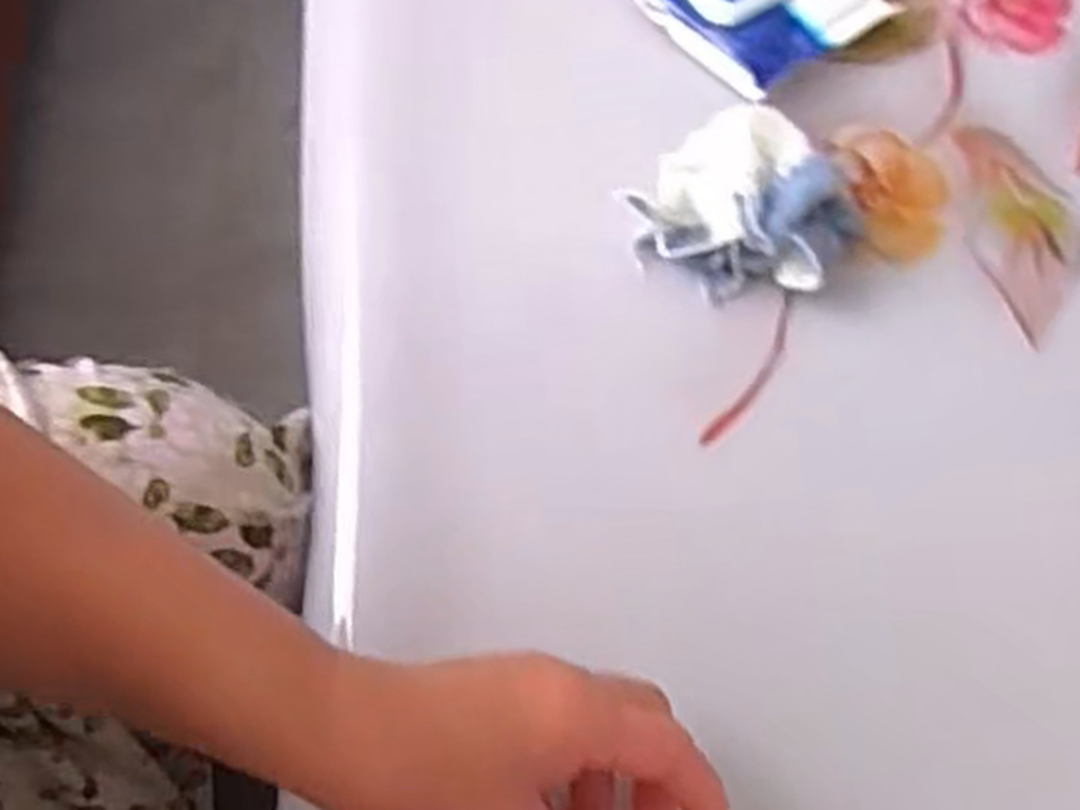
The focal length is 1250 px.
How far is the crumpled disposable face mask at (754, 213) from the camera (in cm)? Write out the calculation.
Edges: (624, 203), (853, 205)
True size ~ 9.6 cm
Size in pixels = sqrt((853 - 624)**2 + (205 - 203)**2) = 229 px
Distance = focal length * true size / size in pixels = 1250 * 9.6 / 229 = 52.4 cm
